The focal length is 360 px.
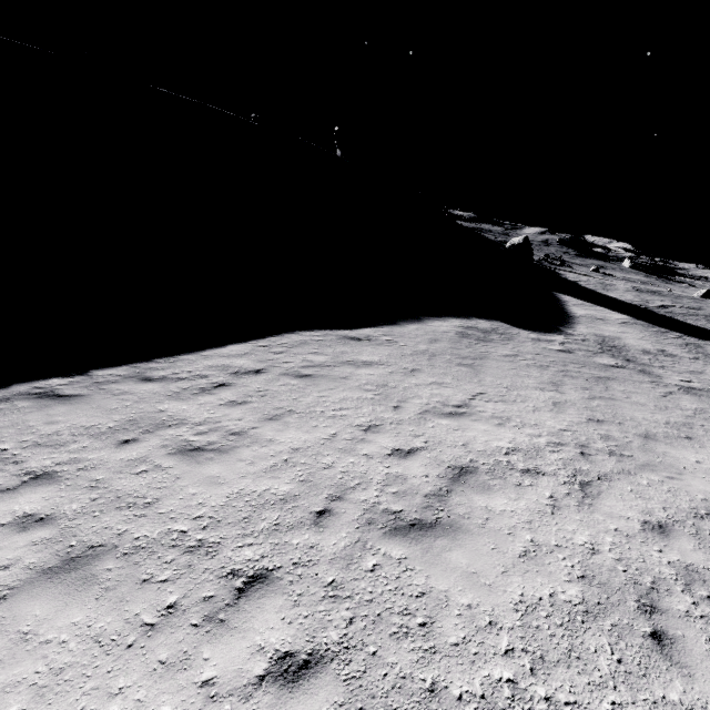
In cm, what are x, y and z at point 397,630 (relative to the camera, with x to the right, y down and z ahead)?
(46, 295, 379)

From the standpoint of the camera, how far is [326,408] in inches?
340

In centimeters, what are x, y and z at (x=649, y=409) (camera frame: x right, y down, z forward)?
(895, 167, 1078)

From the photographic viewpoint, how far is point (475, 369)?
12.1 metres

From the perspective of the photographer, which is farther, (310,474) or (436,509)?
(310,474)

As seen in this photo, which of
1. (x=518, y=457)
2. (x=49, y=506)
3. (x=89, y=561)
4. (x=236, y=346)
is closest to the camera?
(x=89, y=561)

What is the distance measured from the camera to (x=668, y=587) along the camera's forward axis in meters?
4.57

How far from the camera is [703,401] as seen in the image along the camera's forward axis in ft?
41.6

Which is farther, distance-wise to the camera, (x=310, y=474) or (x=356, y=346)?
(x=356, y=346)

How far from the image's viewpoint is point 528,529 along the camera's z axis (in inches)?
210

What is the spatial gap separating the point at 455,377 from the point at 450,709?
346 inches

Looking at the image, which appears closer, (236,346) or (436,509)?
(436,509)

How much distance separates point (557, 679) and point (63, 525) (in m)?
6.13

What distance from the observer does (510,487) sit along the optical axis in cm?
630

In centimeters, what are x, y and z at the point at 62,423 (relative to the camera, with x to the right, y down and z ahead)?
(-589, 137, 715)

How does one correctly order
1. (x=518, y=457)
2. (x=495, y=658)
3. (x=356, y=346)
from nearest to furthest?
(x=495, y=658)
(x=518, y=457)
(x=356, y=346)

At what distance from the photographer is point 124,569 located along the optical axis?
425 centimetres

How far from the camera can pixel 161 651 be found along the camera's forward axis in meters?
3.45

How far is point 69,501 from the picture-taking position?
17.1ft

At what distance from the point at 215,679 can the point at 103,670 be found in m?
1.04

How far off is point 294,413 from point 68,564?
4674 mm

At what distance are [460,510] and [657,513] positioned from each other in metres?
3.45

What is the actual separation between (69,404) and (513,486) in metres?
9.29
